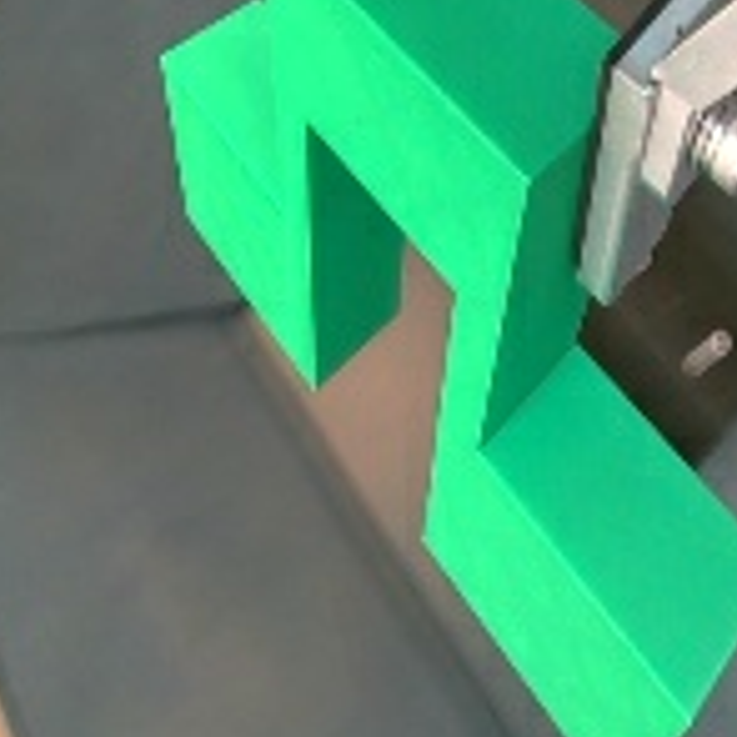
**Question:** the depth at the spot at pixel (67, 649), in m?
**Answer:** 0.464 m

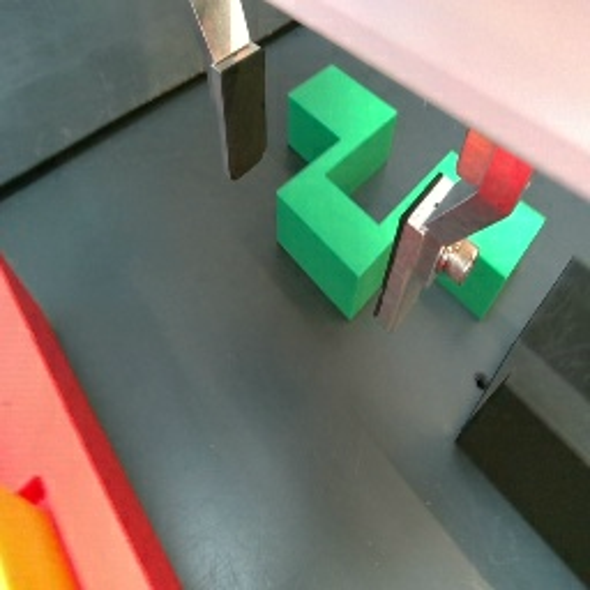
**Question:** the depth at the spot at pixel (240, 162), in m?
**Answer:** 0.175 m

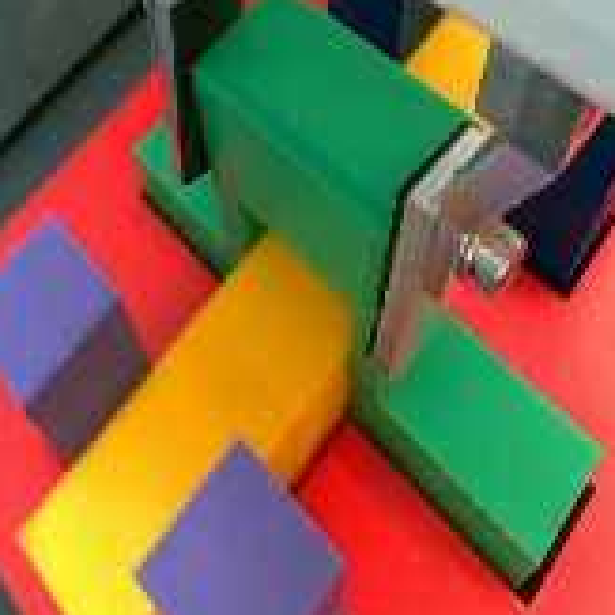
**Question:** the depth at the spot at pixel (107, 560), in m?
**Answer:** 0.137 m

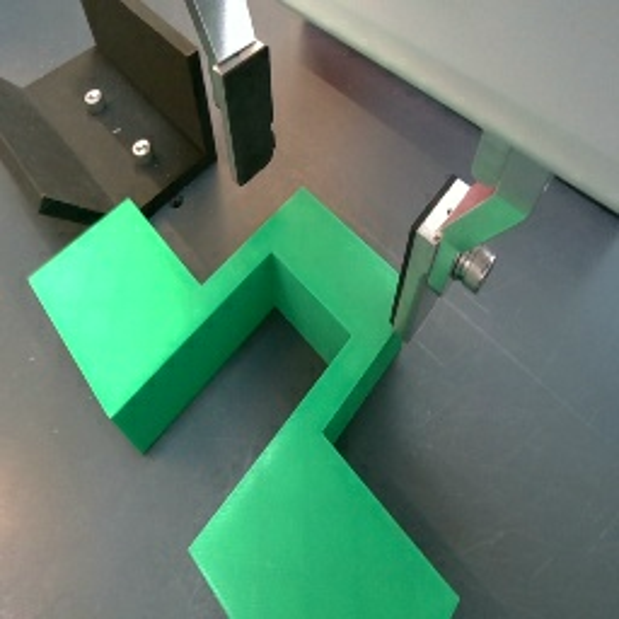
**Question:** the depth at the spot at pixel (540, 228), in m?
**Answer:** 0.191 m

